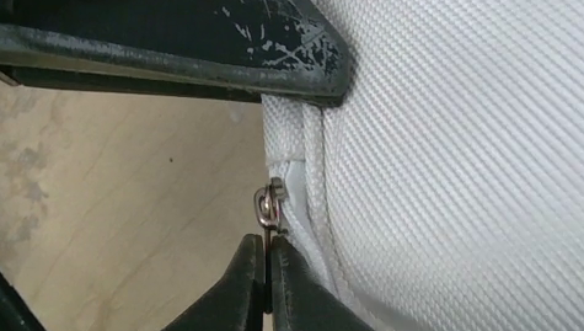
**How far is the spot at (x=246, y=78) away from the spot at (x=469, y=65)?
(1) 3.3 cm
(2) 5.1 cm
(3) 1.4 cm
(4) 2.2 cm**
2

**How far off is the spot at (x=271, y=234) from the spot at (x=344, y=100)?
(1) 4.0 cm
(2) 5.7 cm**
1

**Check: the spot at (x=344, y=100) nearer than 24 cm to camera?
(1) No
(2) Yes**
2

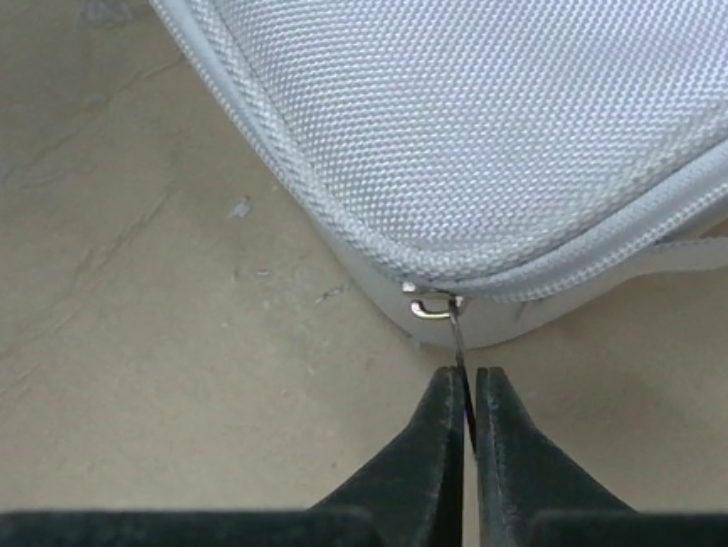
**How far is the spot at (x=147, y=32) away from the spot at (x=79, y=41)?**
2.3 cm.

**How far off is the spot at (x=194, y=12) from the spot at (x=69, y=10)?
(1) 7.5 cm
(2) 3.8 cm
(3) 29.4 cm
(4) 14.8 cm**
4

**Check: the spot at (x=147, y=32) nearer than 40 cm to camera?
(1) Yes
(2) No**
1

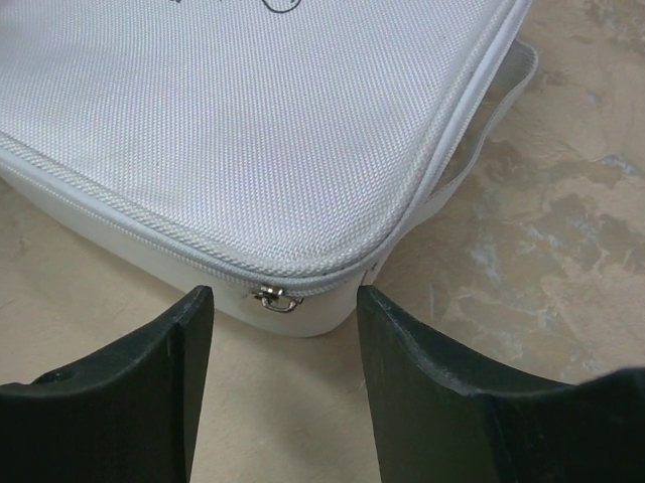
**How far is the spot at (x=531, y=376) away from the spot at (x=1, y=67)?
(1) 21.8 cm
(2) 15.0 cm**
1

**How far off is the spot at (x=296, y=76) from the spot at (x=372, y=145)?
(1) 2.4 cm
(2) 4.3 cm
(3) 7.8 cm
(4) 13.9 cm**
2

**Check: the spot at (x=1, y=67) nearer than 8 cm to camera?
(1) Yes
(2) No**
2

